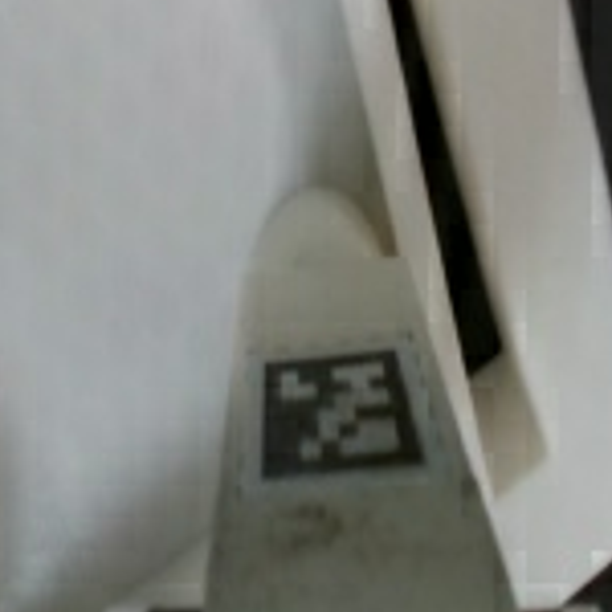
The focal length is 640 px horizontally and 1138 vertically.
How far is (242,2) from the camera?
124 millimetres

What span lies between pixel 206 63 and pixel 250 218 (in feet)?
0.06

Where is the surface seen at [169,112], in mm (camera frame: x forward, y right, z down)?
(123, -26, -21)

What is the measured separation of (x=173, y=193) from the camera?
126 millimetres

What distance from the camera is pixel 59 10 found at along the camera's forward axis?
12.1 cm

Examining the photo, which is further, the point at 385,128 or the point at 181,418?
the point at 181,418

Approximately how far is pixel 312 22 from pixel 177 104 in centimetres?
2.8

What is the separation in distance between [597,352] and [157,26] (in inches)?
3.53

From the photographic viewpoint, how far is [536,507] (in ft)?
0.42

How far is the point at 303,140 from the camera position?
125 mm

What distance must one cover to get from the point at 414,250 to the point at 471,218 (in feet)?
0.04

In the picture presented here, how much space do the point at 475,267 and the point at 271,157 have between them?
44 millimetres

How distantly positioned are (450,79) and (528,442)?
0.04 m

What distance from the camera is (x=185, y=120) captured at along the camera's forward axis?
0.12 m

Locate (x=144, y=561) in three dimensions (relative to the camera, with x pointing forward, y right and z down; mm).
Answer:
(138, -35, 31)

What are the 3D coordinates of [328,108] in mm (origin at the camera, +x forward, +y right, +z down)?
(125, 4, -22)

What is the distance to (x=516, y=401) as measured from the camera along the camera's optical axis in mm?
127

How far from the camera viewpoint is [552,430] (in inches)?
4.93

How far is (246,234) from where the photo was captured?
127 mm
